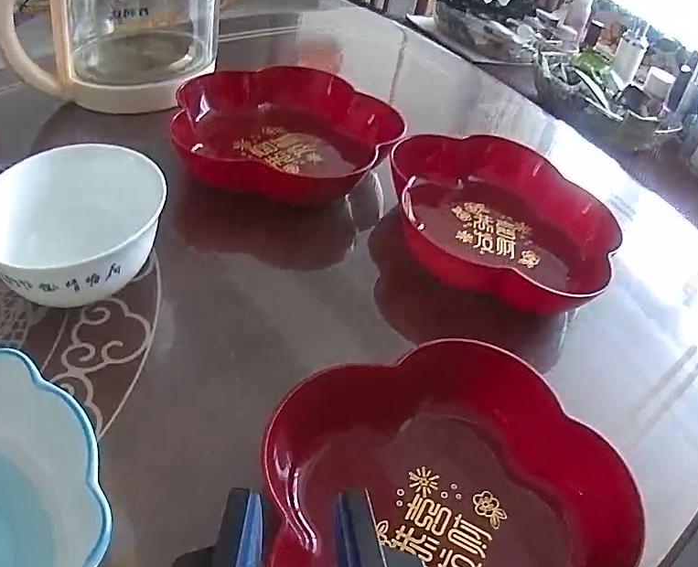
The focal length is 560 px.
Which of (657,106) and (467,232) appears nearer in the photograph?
(467,232)

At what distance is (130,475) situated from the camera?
23.3 cm

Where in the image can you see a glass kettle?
(133, 0)

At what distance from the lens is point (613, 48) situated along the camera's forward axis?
35.10 inches

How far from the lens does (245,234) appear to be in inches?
14.32

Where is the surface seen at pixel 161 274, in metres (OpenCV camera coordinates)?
(-0.112, -0.007, 0.325)

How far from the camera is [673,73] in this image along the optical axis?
0.858 m

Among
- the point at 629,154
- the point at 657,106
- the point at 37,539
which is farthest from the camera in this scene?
the point at 657,106

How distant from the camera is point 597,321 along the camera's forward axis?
0.369 metres

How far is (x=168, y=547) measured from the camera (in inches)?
8.39

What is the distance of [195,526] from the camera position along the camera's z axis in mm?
223

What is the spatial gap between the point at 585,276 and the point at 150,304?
11.46 inches

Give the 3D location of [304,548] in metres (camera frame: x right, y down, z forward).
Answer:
(-0.017, 0.106, 0.208)

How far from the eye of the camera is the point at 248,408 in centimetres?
27.2

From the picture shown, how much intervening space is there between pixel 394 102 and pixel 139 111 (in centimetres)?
24.4

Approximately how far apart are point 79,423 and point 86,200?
0.169 m

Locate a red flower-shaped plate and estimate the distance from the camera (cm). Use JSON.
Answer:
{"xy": [457, 512], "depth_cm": 24.4}

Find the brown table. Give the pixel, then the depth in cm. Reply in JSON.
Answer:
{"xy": [252, 320], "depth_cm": 31.2}

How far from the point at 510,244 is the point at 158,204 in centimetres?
24.3

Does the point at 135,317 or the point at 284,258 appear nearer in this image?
the point at 135,317
